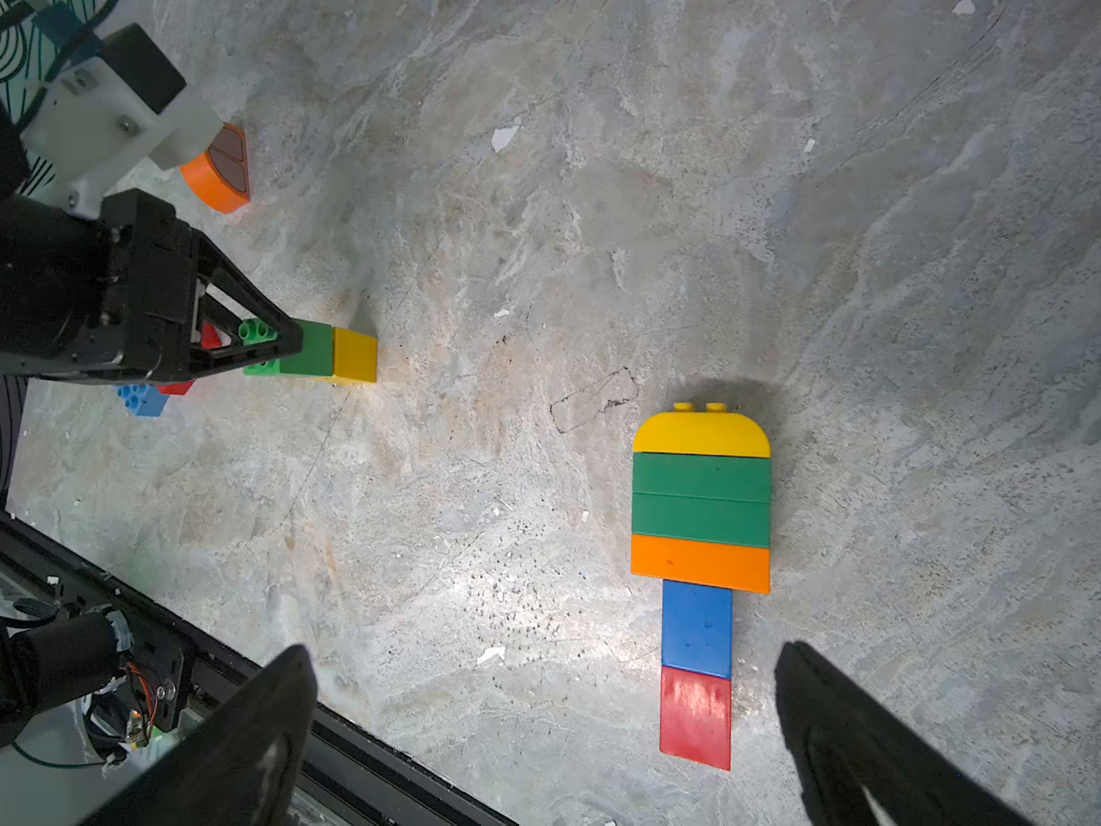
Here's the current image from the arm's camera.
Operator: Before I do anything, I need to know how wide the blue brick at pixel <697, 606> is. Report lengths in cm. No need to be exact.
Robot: Something like 3 cm.
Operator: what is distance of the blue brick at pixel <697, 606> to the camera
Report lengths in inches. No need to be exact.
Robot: It's 9 in away.
